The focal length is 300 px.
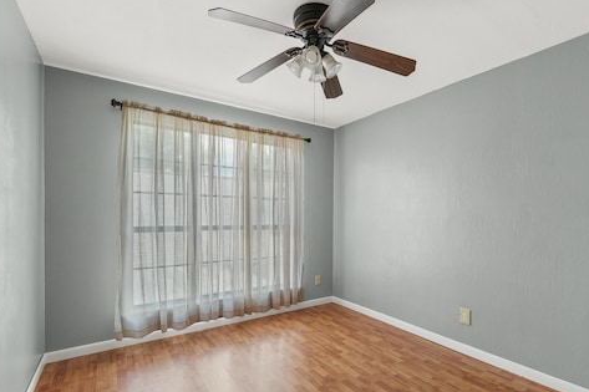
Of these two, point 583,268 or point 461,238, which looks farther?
point 461,238

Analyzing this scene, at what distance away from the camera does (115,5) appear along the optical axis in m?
2.07

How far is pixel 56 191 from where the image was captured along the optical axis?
2.80 m

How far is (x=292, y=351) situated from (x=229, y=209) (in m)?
1.66

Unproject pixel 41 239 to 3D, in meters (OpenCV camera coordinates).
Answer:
(-2.02, 0.37, 2.65)

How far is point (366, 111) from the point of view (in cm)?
372

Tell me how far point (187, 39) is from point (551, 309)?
3318 mm

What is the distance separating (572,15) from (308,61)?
1.68 meters

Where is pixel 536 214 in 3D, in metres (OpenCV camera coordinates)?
(1.86, 0.15, 2.16)

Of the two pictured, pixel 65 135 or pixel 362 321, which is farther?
pixel 362 321

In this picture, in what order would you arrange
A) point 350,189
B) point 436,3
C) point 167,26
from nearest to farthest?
1. point 436,3
2. point 167,26
3. point 350,189

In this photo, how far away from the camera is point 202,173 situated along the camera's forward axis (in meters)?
3.37

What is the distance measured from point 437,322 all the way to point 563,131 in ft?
6.39

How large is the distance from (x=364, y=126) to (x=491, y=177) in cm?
179

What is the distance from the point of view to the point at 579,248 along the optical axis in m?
1.91

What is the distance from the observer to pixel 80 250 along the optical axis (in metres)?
2.84

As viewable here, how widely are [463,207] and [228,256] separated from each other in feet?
8.20

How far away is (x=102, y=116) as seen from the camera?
303cm

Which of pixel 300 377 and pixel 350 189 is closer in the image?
pixel 300 377

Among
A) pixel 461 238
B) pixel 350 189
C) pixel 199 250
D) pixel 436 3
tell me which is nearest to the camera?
pixel 436 3

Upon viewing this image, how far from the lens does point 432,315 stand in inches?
112

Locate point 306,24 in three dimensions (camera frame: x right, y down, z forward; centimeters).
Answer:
(9, -99, 188)

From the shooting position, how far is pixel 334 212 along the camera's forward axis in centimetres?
434
